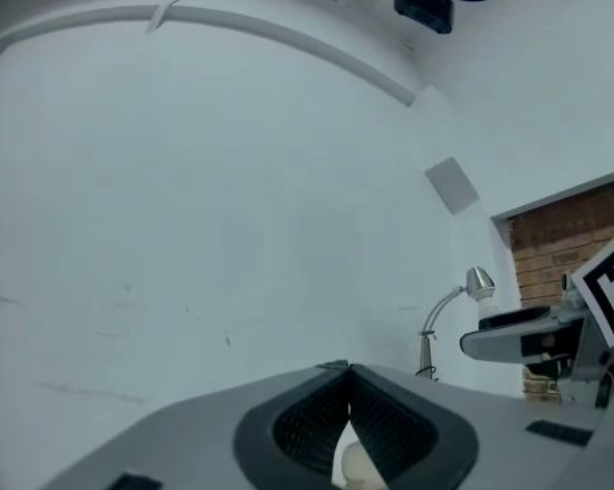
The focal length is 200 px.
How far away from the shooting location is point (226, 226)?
16.49 inches

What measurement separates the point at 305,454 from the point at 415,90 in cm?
135.4

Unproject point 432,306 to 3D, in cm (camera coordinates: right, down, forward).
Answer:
(40.7, 19.6, 55.0)

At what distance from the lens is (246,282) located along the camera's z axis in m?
0.399

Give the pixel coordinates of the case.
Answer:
(360, 465)

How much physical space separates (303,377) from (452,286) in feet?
2.516

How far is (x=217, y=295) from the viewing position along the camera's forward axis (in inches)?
14.67

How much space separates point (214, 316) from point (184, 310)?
0.191 feet

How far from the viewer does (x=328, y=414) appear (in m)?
0.075

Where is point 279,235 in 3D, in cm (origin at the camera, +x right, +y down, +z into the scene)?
(-6.0, -2.1, 45.1)

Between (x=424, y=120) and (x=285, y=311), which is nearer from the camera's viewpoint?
(x=285, y=311)

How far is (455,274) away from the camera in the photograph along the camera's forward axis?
638 millimetres

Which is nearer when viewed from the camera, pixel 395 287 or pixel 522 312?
pixel 522 312

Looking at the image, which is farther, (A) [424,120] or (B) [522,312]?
(A) [424,120]

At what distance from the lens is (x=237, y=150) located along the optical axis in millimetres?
478

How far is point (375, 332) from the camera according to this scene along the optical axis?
1.492 feet

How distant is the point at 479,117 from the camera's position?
2.130 ft

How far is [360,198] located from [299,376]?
1.798ft
